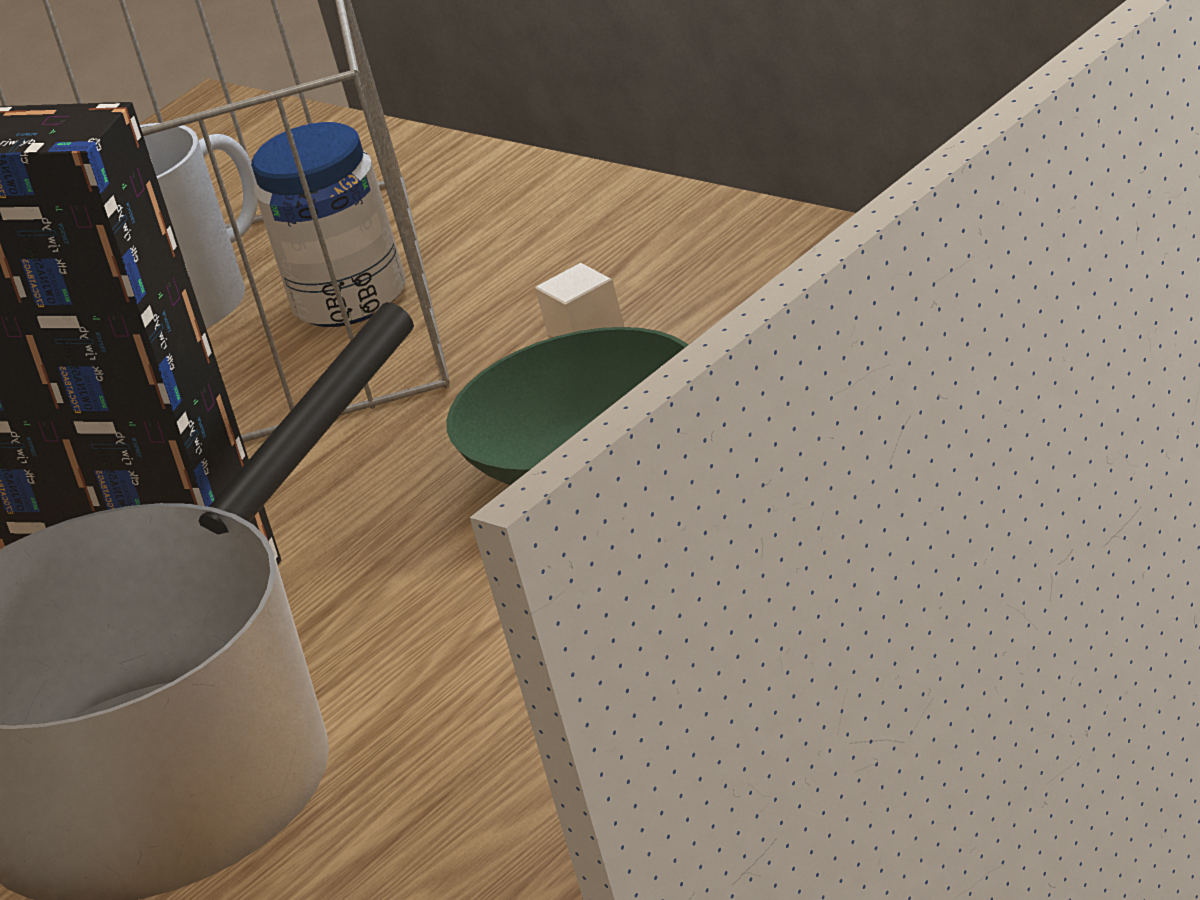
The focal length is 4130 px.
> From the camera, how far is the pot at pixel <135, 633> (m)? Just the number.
2.25
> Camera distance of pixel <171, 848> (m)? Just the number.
2.09
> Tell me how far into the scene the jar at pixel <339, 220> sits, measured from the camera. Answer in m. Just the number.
2.54
